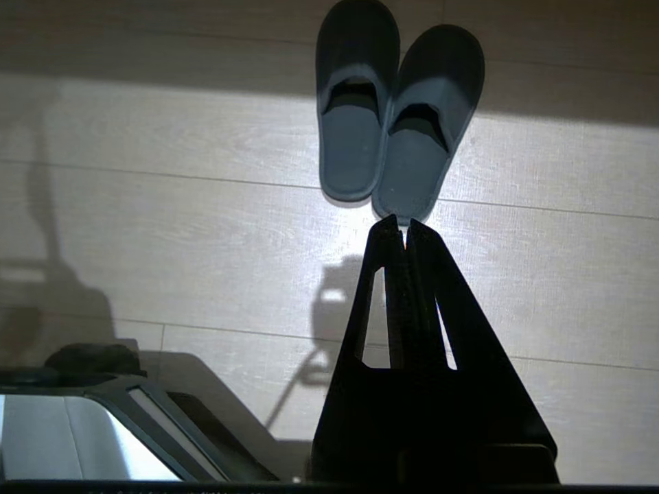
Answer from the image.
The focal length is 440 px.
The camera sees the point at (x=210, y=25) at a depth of 0.614 meters.
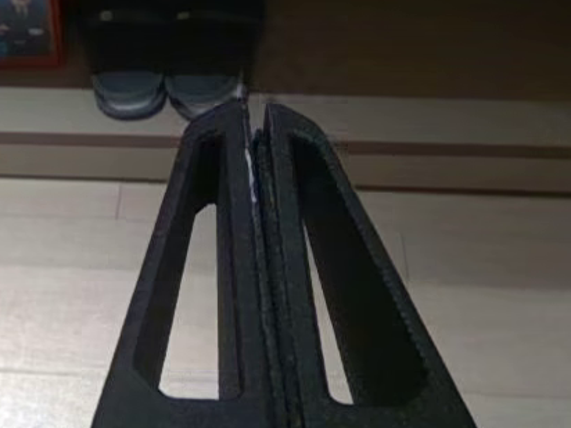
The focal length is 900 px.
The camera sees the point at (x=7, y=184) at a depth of 0.997 meters.
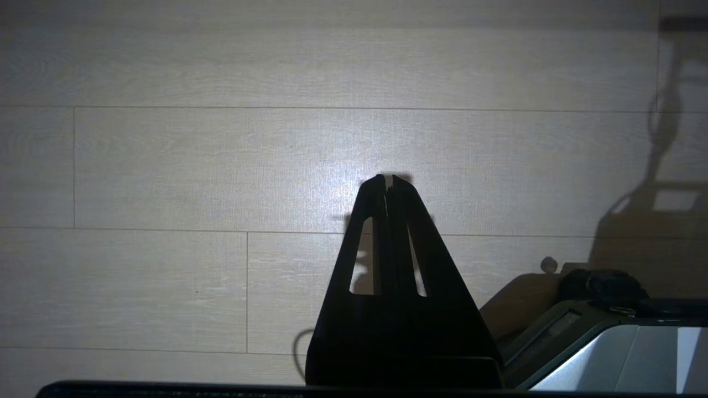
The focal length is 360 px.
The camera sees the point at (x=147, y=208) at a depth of 0.578 meters.
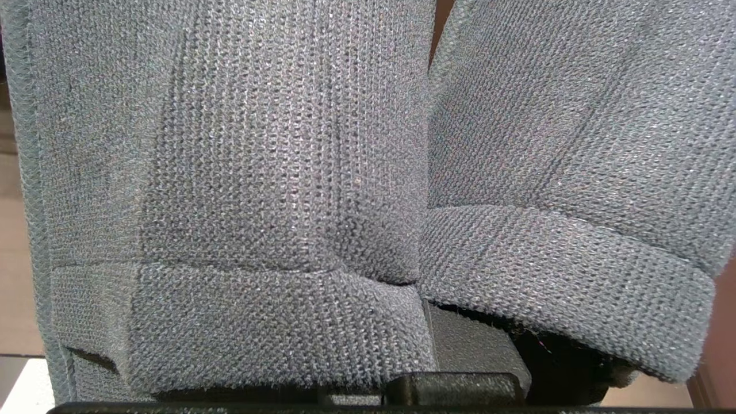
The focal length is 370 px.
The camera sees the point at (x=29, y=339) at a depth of 0.664 meters.
